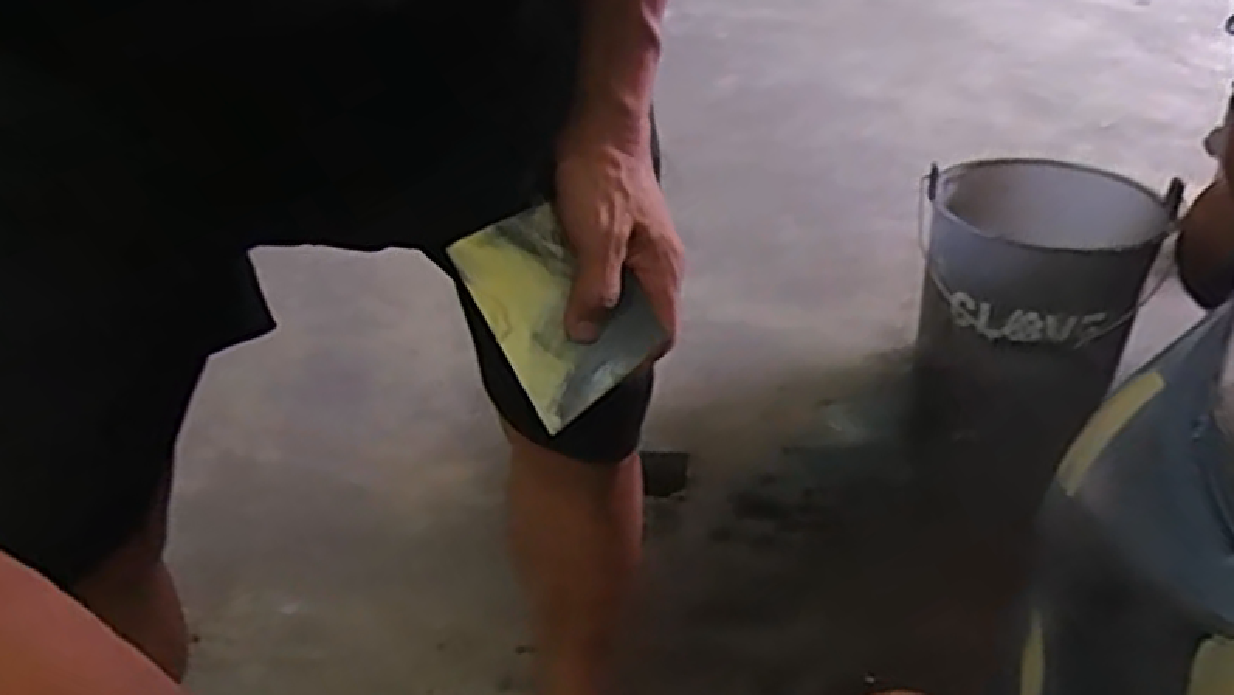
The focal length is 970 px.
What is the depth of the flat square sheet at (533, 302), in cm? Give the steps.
Opposite edges: (508, 217), (609, 391)
Actual size ~ 11.5 cm
Size in the image = sqrt((609 - 508)**2 + (391 - 217)**2) = 201 px
Depth = focal length * actual size / size in the image = 970 * 11.5 / 201 = 55.5 cm
